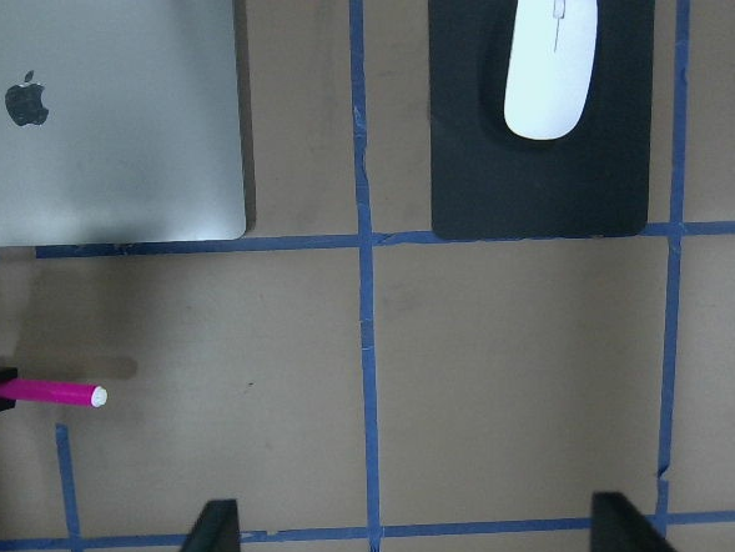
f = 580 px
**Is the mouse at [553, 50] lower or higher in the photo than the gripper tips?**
Higher.

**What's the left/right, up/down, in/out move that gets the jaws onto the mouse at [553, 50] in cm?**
Right 11.7 centimetres, up 20.3 centimetres, forward 26.9 centimetres.

